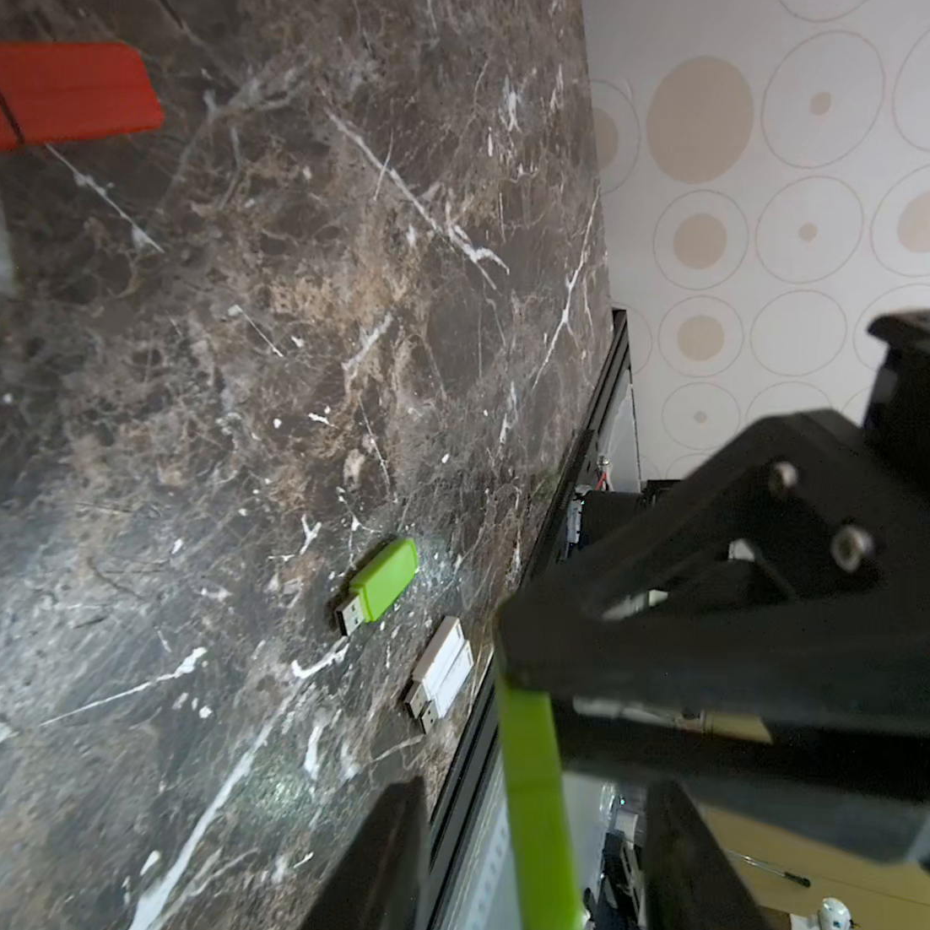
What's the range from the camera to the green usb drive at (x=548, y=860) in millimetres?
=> 77 mm or so.
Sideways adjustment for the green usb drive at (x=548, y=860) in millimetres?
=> Roughly 2 mm to the right for the green usb drive at (x=548, y=860).
